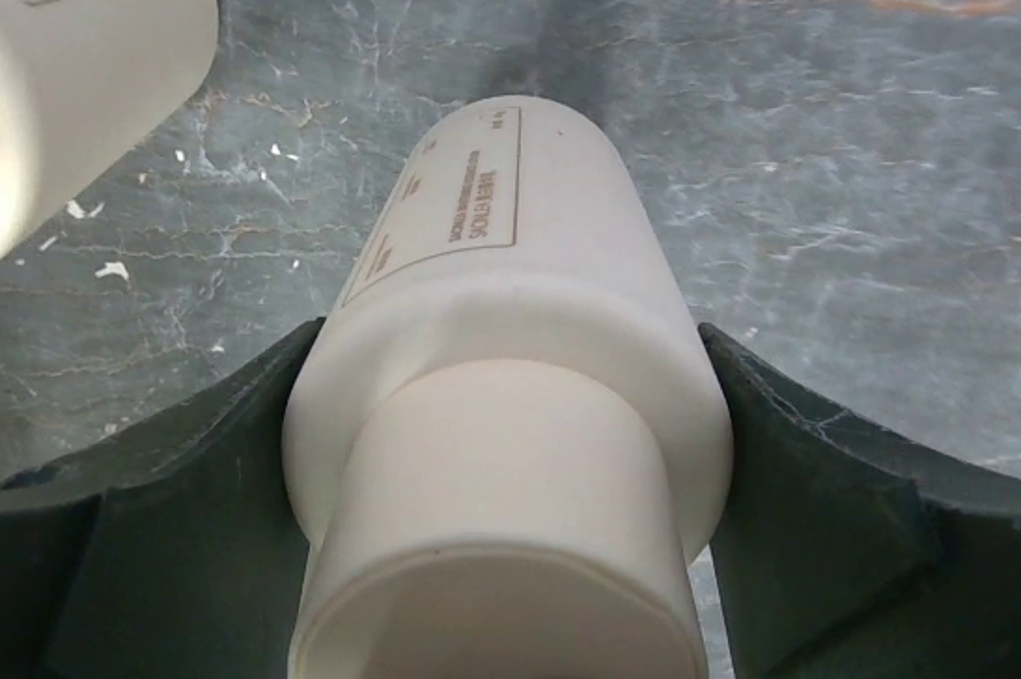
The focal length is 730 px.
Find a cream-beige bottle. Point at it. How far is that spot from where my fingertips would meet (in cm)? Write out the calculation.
Where the fingertips would meet: at (509, 347), depth: about 14.9 cm
Cream-beige bottle: at (508, 429), depth: about 9.0 cm
Forward = object depth - fingertip depth = 9.0 - 14.9 = -5.9 cm
Right of the fingertips: about 0.1 cm
Down from the fingertips: about 0.3 cm
Straight-line distance = sqrt(forward^2 + right^2 + down^2) = sqrt((-5.9)^2 + 0.1^2 + 0.3^2) = 5.9 cm
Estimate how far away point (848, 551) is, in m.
0.077
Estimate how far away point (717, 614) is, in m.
0.372
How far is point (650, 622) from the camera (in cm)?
7.9
